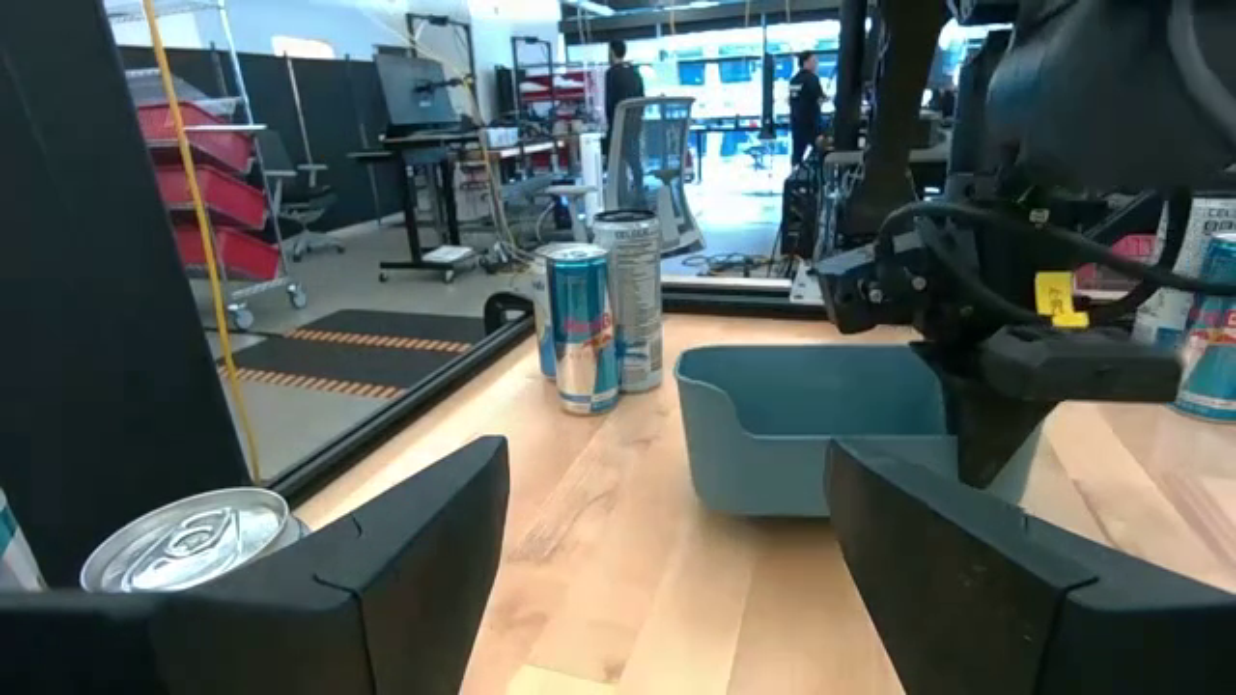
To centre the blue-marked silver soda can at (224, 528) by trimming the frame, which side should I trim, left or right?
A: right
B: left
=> A
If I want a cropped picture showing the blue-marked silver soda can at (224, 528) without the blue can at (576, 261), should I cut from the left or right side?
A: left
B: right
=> B
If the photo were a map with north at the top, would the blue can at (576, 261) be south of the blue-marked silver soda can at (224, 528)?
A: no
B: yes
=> A
